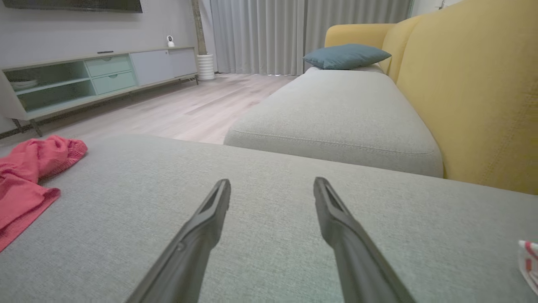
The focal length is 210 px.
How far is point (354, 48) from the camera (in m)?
1.464
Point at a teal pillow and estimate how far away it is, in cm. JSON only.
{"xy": [350, 56], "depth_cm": 137.9}
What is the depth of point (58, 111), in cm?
155.0
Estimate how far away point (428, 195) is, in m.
0.251
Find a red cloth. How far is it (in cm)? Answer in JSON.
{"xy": [40, 158], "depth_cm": 30.6}
